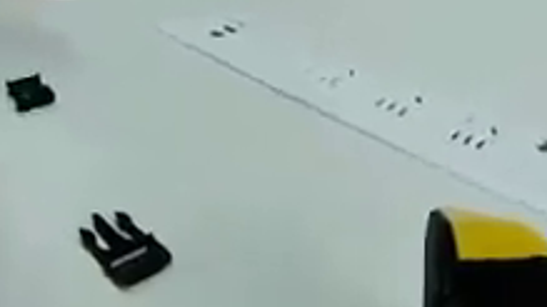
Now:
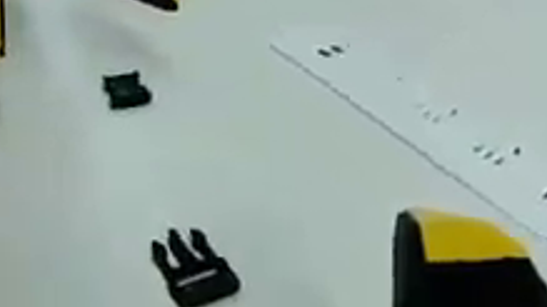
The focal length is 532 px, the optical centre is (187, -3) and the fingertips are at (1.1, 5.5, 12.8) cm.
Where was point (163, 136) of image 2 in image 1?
[73, 130]
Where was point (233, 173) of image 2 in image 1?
[144, 157]
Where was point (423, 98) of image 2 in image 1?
[313, 63]
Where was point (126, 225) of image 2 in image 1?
[51, 217]
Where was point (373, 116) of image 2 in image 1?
[270, 85]
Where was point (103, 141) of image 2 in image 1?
[15, 142]
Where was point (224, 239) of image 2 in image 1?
[148, 218]
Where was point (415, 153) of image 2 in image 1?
[317, 113]
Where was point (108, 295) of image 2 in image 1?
[45, 281]
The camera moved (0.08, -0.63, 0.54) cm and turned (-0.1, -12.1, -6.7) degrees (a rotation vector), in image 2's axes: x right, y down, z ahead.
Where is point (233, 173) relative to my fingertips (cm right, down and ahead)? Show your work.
Match in image 1: (144, 157)
Lens distortion: too large to triangulate
Depth by eye ≈ 20.8 cm
Right of the camera ≈ 1.9 cm
Down from the camera ≈ 7.2 cm
Offset = (right, down, depth) - fingertips = (1.9, 7.2, 20.8) - (1.1, 5.5, 12.8) = (0.8, 1.7, 8.0) cm
Between the fingers? no
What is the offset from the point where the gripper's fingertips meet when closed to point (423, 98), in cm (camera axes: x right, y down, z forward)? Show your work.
Match in image 1: (313, 63)
Lens distortion: too large to triangulate
Depth by eye ≈ 25.8 cm
Right of the camera ≈ 12.5 cm
Down from the camera ≈ 5.3 cm
Offset = (right, down, depth) - fingertips = (12.5, 5.3, 25.8) - (1.1, 5.5, 12.8) = (11.4, -0.2, 13.0) cm
Between the fingers? no
